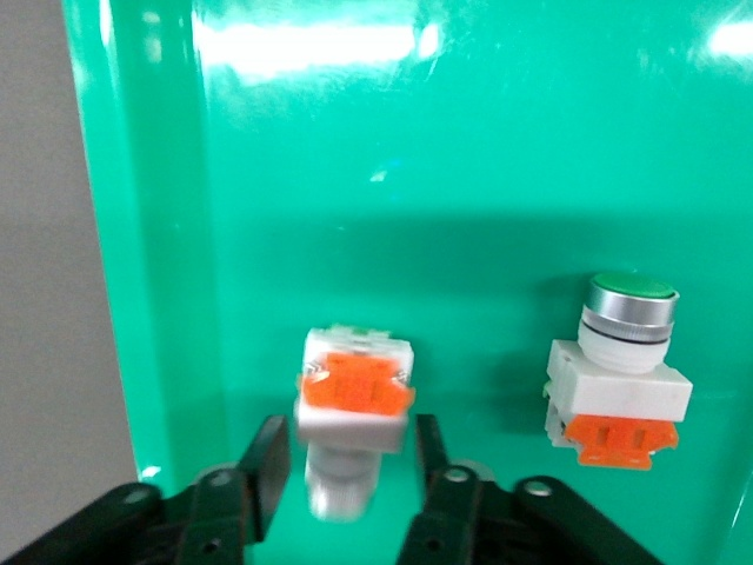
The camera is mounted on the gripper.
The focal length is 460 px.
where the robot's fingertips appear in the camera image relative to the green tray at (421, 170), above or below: Below
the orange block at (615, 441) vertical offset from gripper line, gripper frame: Up: 1.2 cm
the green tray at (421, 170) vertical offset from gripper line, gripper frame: Up: 10.3 cm
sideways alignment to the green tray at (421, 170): Right: 2.5 cm
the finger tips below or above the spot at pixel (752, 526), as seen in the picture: Above
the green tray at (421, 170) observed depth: 15.6 cm
